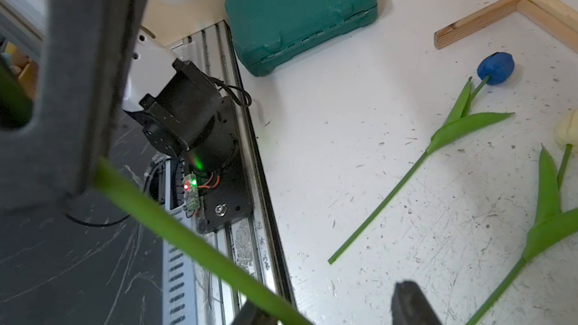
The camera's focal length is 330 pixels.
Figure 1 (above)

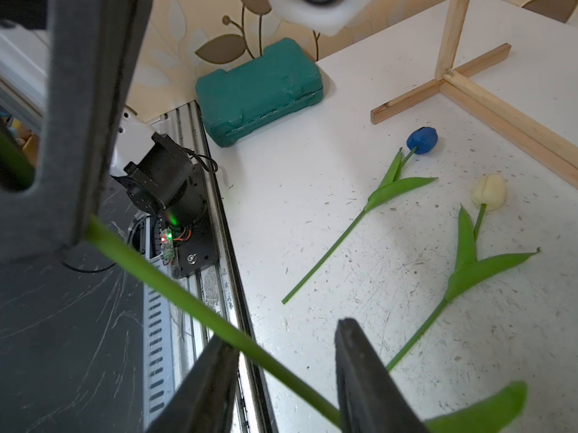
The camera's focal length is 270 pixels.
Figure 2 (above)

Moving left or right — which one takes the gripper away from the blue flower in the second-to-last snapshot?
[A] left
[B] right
[A] left
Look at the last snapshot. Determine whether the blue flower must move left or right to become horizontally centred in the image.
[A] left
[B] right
[A] left
